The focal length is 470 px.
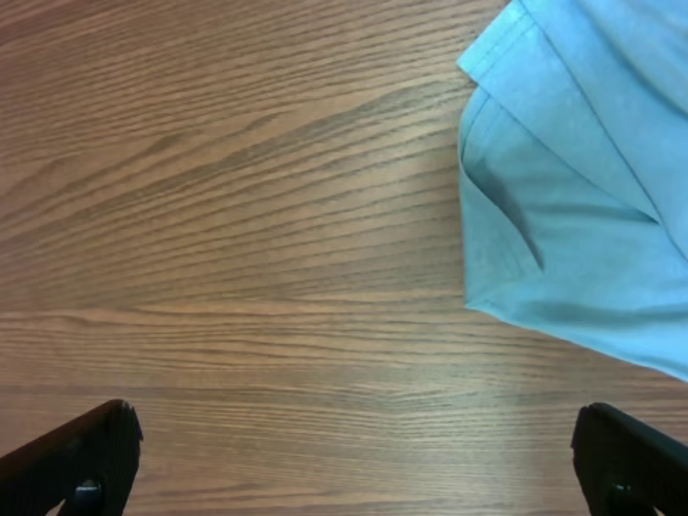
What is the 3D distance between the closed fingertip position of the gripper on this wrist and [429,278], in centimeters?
19.9

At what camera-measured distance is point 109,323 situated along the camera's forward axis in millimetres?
380

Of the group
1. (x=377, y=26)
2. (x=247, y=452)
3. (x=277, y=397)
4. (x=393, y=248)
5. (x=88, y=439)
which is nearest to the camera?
(x=88, y=439)

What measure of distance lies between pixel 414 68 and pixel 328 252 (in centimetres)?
12.2

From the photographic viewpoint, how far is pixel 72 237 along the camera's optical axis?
0.364m

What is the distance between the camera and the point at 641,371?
264mm

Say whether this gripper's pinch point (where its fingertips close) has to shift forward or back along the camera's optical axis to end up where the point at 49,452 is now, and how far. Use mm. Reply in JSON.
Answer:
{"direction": "back", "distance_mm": 25}

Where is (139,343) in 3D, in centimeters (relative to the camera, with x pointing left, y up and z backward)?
(16.4, -6.9, -37.7)

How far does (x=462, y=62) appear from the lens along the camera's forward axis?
231 millimetres

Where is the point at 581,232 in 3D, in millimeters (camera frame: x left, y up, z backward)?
(-130, 14, -250)

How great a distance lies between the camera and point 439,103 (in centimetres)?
25.3

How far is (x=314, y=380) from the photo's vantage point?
336mm

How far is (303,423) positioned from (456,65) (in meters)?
0.267

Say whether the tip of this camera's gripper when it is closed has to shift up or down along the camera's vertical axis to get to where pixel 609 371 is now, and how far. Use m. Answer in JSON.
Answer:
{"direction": "down", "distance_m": 0.033}

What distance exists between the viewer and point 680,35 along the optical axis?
0.190 meters

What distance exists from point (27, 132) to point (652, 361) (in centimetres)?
44.4

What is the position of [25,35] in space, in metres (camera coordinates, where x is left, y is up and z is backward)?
(0.219, 0.153, -0.321)

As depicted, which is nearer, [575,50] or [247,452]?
[575,50]

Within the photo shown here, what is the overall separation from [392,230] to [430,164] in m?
0.046

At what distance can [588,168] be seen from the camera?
9.30 inches

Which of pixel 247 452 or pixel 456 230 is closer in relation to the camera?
pixel 456 230

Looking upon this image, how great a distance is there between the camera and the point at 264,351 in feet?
1.121

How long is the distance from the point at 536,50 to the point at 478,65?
2.8cm

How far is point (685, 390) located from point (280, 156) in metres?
0.276

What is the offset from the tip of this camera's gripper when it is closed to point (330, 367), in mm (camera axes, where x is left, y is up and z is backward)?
(12, -43, -234)

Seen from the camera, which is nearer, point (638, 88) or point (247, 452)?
point (638, 88)

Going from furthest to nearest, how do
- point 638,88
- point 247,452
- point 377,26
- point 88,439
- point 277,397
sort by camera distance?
1. point 247,452
2. point 277,397
3. point 377,26
4. point 638,88
5. point 88,439
